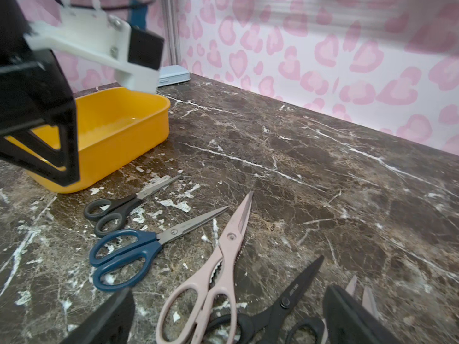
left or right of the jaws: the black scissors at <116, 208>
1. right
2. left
2

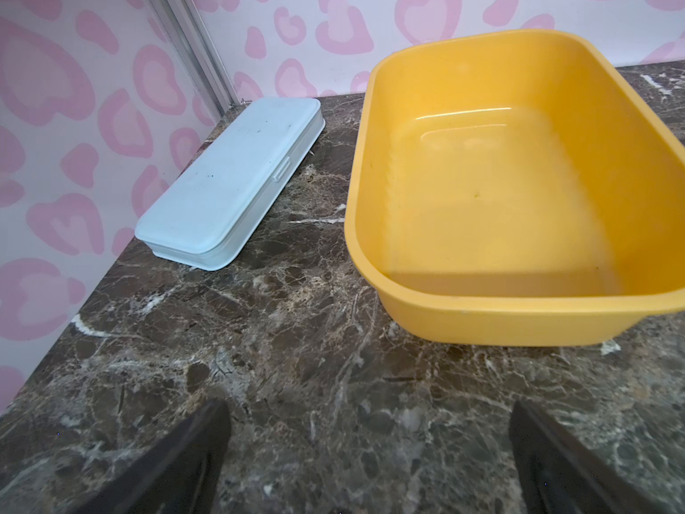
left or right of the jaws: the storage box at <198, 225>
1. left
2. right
1

